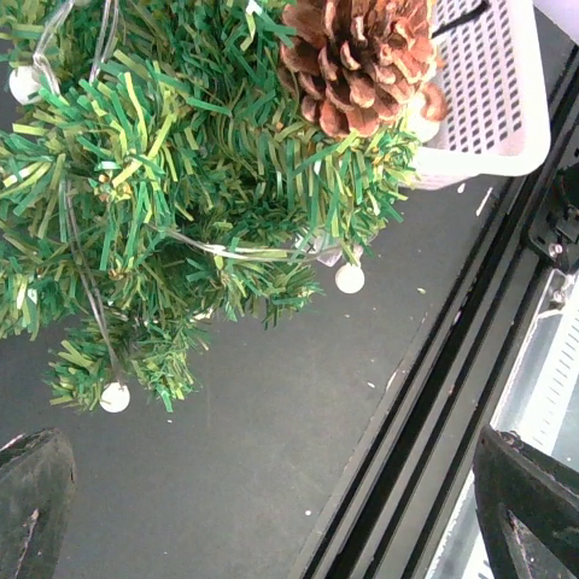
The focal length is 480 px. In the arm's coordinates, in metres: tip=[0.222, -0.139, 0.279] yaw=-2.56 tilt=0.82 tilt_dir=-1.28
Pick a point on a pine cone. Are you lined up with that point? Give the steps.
Pine cone: at (360, 59)
Going straight down, the gripper lands at: (170, 453)
Error right in the image ≈ 0.017 m
Error up in the image ≈ 0.094 m
Image right, in the arm's axes = (cos(yaw), sin(yaw)) = (cos(-2.56), sin(-2.56)) = (-0.836, -0.549)
Image up, in the arm's axes = (-sin(yaw), cos(yaw)) = (0.549, -0.836)
Move = error right × image right + error up × image up = 0.017 × (-0.836, -0.549) + 0.094 × (0.549, -0.836) = (0.037, -0.088) m
Target = tip + move = (0.222, -0.139) + (0.037, -0.088) = (0.259, -0.227) m
Distance to move = √(0.037² + (-0.088)²) = 0.095 m
Lined up (within 0.02 m)? 0.095 ≥ 0.02, so no
